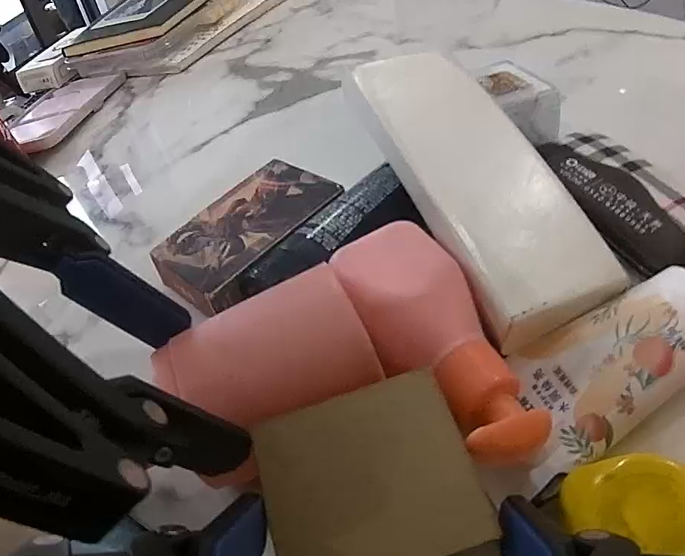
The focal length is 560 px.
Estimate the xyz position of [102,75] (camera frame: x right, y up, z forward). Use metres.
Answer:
(-0.259, 0.227, 0.548)

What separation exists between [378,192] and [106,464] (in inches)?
7.32

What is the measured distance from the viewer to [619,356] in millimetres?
179

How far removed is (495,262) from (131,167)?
0.300m

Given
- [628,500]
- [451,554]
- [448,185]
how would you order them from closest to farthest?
[451,554] → [628,500] → [448,185]

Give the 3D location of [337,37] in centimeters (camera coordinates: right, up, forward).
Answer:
(-0.8, 22.4, 49.0)

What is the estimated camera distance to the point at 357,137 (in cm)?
35.1

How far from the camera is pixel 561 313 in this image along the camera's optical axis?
191mm

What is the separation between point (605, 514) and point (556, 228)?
10.9 cm

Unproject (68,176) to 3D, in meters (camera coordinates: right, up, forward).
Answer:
(-0.222, 0.089, 0.418)

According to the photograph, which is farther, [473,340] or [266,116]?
[266,116]

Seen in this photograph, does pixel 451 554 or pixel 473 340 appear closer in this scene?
pixel 451 554

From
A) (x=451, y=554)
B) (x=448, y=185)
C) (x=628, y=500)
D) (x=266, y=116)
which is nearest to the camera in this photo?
(x=451, y=554)

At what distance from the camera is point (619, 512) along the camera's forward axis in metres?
0.143

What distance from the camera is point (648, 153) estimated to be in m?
0.294

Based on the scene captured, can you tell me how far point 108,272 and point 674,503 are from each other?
192 millimetres

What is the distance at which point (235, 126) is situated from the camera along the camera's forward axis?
15.74 inches

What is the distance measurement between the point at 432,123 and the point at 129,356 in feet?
0.583

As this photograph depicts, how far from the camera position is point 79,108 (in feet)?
1.572

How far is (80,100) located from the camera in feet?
1.635

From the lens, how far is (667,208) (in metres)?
0.228

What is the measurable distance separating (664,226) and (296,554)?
0.202m
